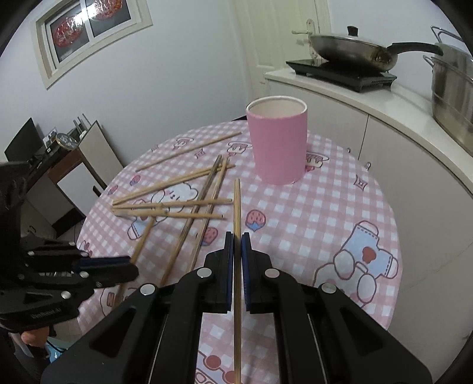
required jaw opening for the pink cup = 8 centimeters.
